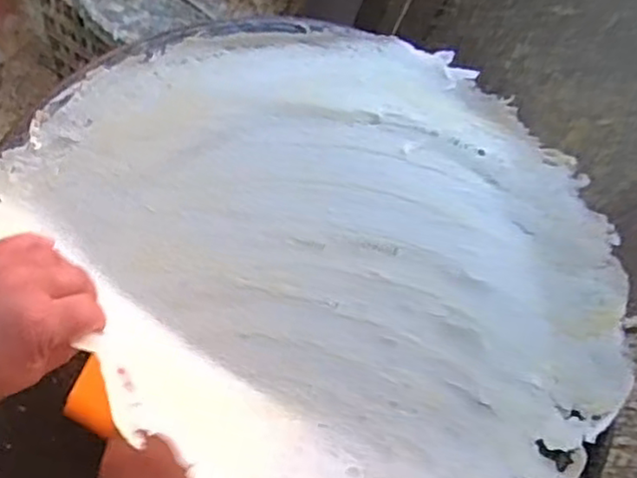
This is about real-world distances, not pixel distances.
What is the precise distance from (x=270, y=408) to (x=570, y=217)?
13.82 inches

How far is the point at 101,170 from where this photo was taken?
0.64m

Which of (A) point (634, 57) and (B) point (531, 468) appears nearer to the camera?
(B) point (531, 468)

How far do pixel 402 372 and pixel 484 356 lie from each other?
0.278 ft

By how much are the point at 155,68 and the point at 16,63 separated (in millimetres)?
1031

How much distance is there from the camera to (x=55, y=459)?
524mm

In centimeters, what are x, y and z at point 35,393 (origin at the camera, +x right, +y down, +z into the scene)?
(-24.7, 13.4, 53.3)

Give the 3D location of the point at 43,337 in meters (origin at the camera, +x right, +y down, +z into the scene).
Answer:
(-0.163, 0.057, 0.366)

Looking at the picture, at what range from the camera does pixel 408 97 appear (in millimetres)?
749

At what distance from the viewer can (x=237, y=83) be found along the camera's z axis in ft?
2.31

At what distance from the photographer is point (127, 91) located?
68.1 cm

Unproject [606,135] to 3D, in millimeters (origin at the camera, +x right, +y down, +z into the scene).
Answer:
(417, -144, 1148)

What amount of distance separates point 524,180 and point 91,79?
44.8 cm

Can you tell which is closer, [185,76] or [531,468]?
[531,468]

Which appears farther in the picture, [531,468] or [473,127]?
[473,127]

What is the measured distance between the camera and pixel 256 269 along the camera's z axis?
0.63m

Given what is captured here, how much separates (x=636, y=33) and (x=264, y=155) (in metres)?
0.60

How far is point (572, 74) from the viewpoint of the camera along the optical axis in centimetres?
114.5

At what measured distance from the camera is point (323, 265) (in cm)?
64.6

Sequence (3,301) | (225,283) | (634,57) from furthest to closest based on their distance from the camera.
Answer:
(634,57) > (225,283) > (3,301)

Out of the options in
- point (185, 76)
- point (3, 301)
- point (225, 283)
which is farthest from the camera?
point (185, 76)

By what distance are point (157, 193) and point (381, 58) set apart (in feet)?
0.94

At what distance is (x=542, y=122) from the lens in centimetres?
121.4
